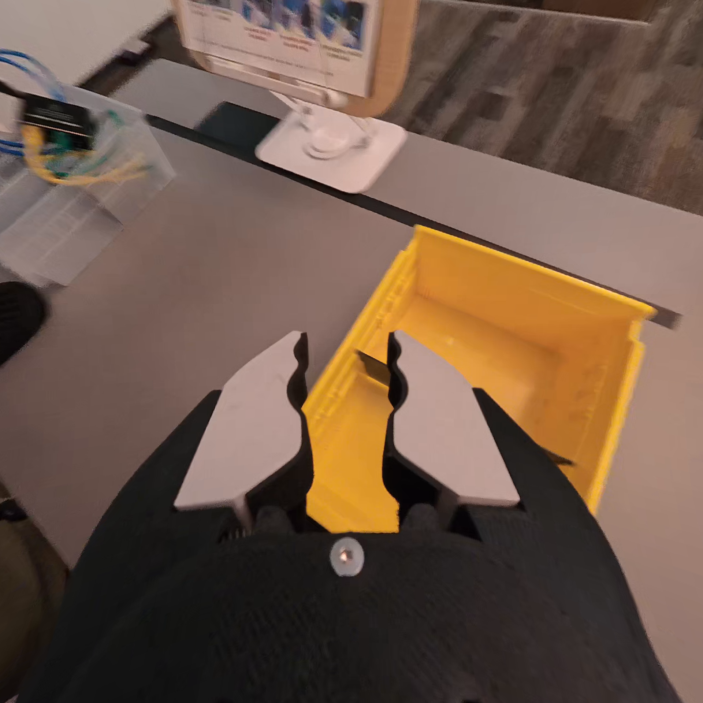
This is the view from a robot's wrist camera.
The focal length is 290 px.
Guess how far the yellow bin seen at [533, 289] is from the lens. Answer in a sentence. The camera is 28.6 cm from the yellow bin seen at [533, 289].
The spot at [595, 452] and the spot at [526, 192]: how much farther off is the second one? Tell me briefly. About 21.2 cm further away.
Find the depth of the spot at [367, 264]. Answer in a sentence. I'd estimate 41.7 cm.
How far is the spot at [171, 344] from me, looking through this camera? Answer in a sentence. The camera is 40.8 cm from the spot at [171, 344].
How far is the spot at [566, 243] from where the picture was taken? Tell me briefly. 39.0 cm, roughly.
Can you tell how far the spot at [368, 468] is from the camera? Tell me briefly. Around 31.8 cm.
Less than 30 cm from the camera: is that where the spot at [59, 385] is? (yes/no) no
